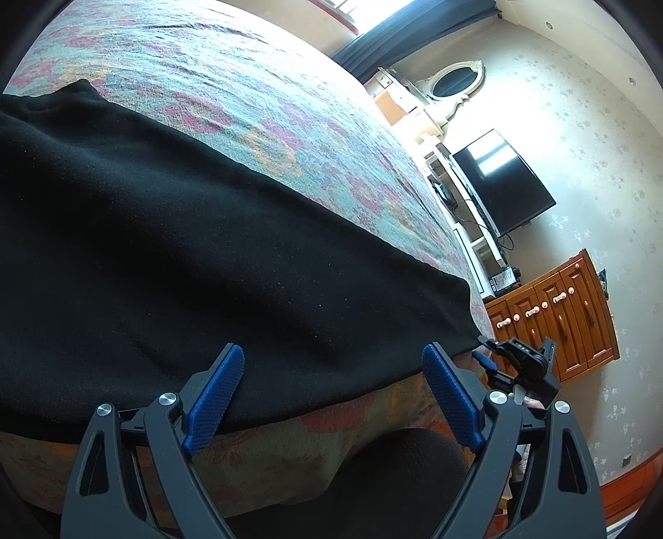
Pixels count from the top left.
How far does the point at [330, 334] lie from the point of view of this shot? [cm]
17.5 cm

Tell me how far into the scene the point at [252, 373] sits, measured from the camera. [cm]
12.8 cm

Could you estimate how far the point at [341, 97] is from the camera? [cm]
64.2 cm

For the point at [414, 132] and the point at [534, 322], whose distance to the camera is larger?
The point at [414, 132]

